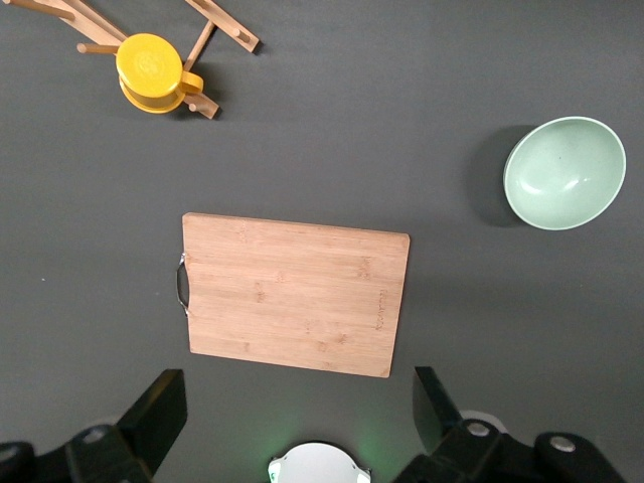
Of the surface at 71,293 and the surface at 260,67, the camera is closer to the surface at 260,67.
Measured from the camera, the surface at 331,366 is 0.630 metres away.
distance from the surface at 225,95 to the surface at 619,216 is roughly 0.554 metres
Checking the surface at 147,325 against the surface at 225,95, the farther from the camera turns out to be the surface at 147,325.
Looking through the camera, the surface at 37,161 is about 0.583 metres away.
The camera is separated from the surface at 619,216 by 0.519 metres.
